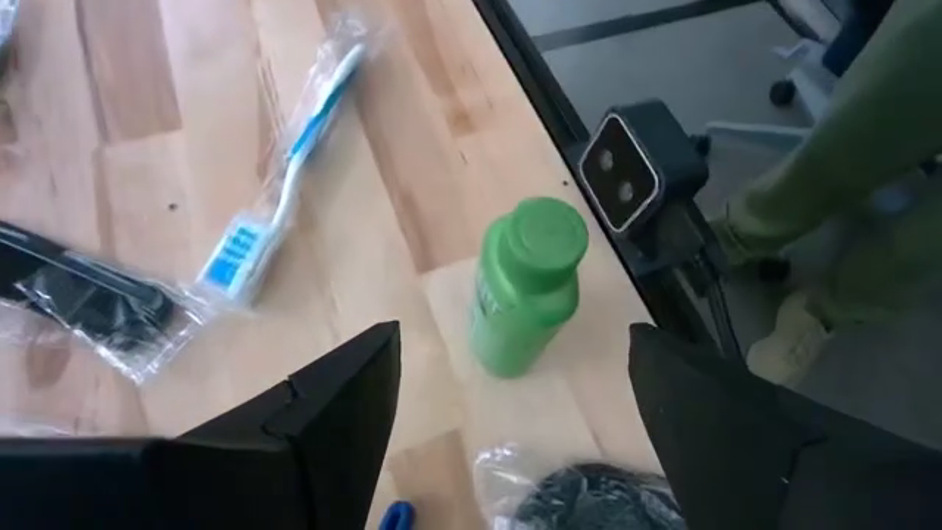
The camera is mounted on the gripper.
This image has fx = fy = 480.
Numbering the items starting from the image's left edge, which gets number 1, the blue wrapped toothbrush at 280,162 or the green pert shampoo bottle at 526,287?
(A) the green pert shampoo bottle
(B) the blue wrapped toothbrush
B
Scanning the image right to left, which of the bagged black comb at 81,295 or the green pert shampoo bottle at 526,287 would the arm reach last?
(A) the bagged black comb
(B) the green pert shampoo bottle
A
At a constant speed, which of the blue wrapped toothbrush at 280,162 or the green pert shampoo bottle at 526,287 would the camera reach later if heading straight for it?
(A) the green pert shampoo bottle
(B) the blue wrapped toothbrush
B
Would `dist(the bagged black comb at 81,295) < dist(the green pert shampoo bottle at 526,287)` evaluate to true, with dist measured from the camera?
(A) yes
(B) no
B
If someone who confuses left with right were asked to point at the object on the left here, which would they point at, the blue wrapped toothbrush at 280,162 or the bagged black comb at 81,295?
(A) the bagged black comb
(B) the blue wrapped toothbrush
B
Sweeping your gaze down the frame from its upper edge, which would you notice first, the blue wrapped toothbrush at 280,162 or the green pert shampoo bottle at 526,287?
(A) the blue wrapped toothbrush
(B) the green pert shampoo bottle
A
